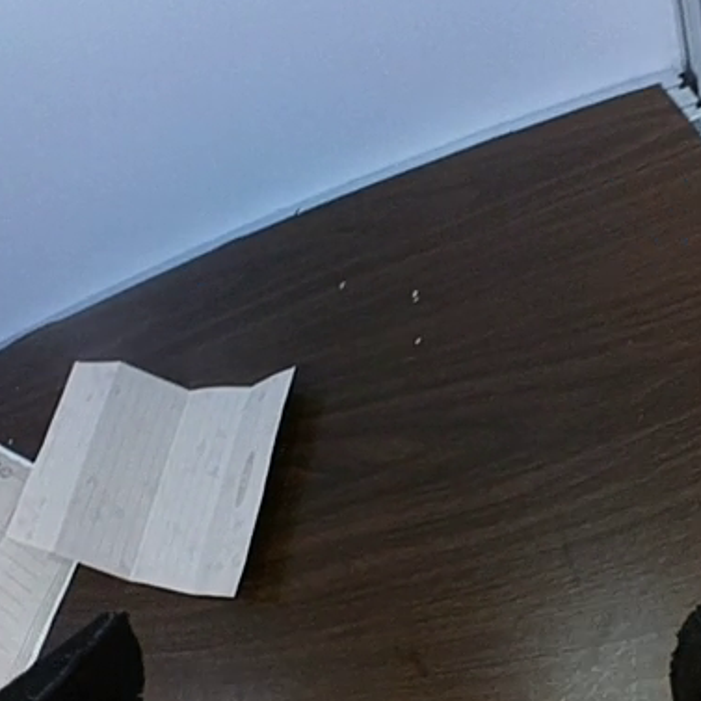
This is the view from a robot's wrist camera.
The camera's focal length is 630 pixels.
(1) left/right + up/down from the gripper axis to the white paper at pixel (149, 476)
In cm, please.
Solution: left: 16.6 centimetres, down: 15.9 centimetres
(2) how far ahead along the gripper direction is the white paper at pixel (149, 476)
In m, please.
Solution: 0.248 metres
